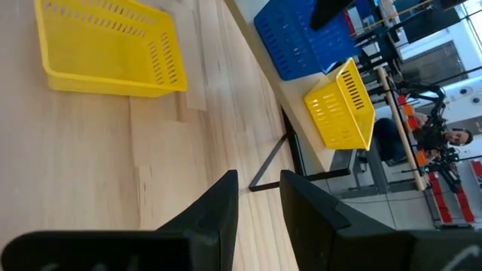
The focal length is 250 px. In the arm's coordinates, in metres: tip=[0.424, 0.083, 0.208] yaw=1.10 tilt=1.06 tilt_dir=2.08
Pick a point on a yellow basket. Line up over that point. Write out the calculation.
Yellow basket: pixel (111, 53)
Where the gripper would land: (98, 220)
Error right in the image: about -0.035 m, ignoring height (the point only appears right of the landing spot because of the viewpoint)
Error up in the image: about 0.202 m
Image right, in the arm's axes = (cos(yaw), sin(yaw)) = (cos(1.10), sin(1.10)) = (0.454, 0.891)
Image up, in the arm's axes = (-sin(yaw), cos(yaw)) = (-0.891, 0.454)
Move = error right * image right + error up * image up = -0.035 * (0.454, 0.891) + 0.202 * (-0.891, 0.454) = (-0.196, 0.061) m
Goal = tip + move = (0.424, 0.083) + (-0.196, 0.061) = (0.228, 0.144) m
Distance to move = sqrt((-0.196)^2 + 0.061^2) = 0.205 m
Lined up before the move (within 0.02 m)? 0.205 >= 0.02, so no
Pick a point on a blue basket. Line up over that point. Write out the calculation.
Blue basket: pixel (305, 49)
Where the gripper would land: (98, 220)
Error right in the image: about 0.118 m
Error up in the image: about 0.183 m
Image right, in the arm's axes = (cos(yaw), sin(yaw)) = (cos(1.10), sin(1.10)) = (0.454, 0.891)
Image up, in the arm's axes = (-sin(yaw), cos(yaw)) = (-0.891, 0.454)
Move = error right * image right + error up * image up = 0.118 * (0.454, 0.891) + 0.183 * (-0.891, 0.454) = (-0.109, 0.188) m
Goal = tip + move = (0.424, 0.083) + (-0.109, 0.188) = (0.315, 0.271) m
Distance to move = sqrt((-0.109)^2 + 0.188^2) = 0.217 m
Lined up before the move (within 0.02 m)? 0.217 >= 0.02, so no
